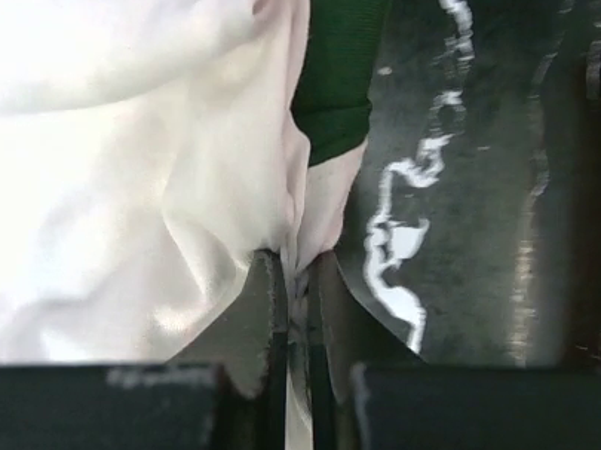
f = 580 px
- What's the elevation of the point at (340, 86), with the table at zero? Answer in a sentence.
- It's 6.4 centimeters up.
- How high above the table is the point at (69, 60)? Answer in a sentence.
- Its height is 7.7 centimeters.
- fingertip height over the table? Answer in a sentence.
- The drop is 8.5 centimeters.
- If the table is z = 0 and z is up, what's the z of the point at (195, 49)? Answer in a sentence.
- It's 8.4 centimeters up.
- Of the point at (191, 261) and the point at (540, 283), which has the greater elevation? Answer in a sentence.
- It's the point at (191, 261).
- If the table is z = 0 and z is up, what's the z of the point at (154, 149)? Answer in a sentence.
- It's 7.2 centimeters up.
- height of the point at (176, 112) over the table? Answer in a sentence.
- Its height is 7.6 centimeters.
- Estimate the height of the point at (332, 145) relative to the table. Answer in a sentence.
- Its height is 7.7 centimeters.
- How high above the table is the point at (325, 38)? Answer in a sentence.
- Its height is 6.1 centimeters.
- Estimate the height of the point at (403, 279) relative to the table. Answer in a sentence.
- Its height is 0.0 centimeters.
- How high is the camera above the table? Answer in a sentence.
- It's 22.7 centimeters up.
